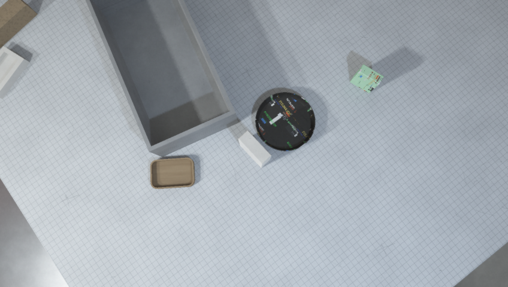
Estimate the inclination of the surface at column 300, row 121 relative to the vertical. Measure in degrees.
90°.
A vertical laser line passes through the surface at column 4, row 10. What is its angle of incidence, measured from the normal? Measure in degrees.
0°.
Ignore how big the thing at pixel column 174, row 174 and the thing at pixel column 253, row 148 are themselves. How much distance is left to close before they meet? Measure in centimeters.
8.2 cm.
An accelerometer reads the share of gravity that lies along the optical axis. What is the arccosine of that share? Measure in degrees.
8°.
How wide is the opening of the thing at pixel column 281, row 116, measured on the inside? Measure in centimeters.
9.8 cm.
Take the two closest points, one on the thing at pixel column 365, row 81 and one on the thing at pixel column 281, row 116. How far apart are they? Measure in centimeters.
8.6 cm.
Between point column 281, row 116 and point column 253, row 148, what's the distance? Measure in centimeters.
10.5 cm.
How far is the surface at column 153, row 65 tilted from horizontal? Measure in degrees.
0°.
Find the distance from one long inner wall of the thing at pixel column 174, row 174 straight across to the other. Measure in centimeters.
4.4 cm.
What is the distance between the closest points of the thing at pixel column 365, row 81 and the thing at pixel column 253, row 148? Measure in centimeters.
19.6 cm.
